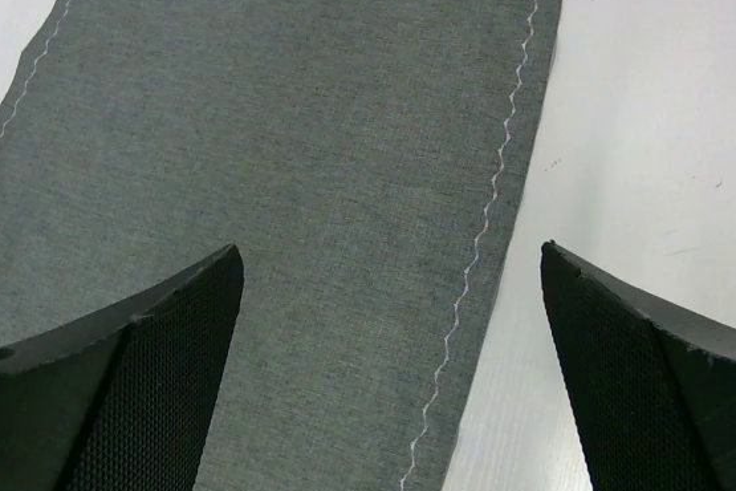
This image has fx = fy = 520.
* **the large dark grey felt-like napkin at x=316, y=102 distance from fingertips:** 288mm
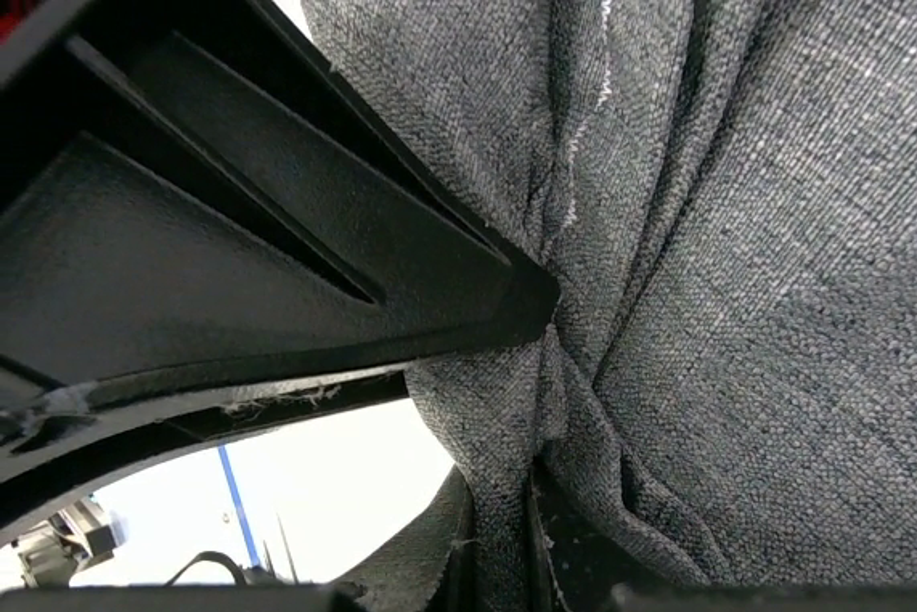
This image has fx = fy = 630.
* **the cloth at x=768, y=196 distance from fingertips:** 84mm
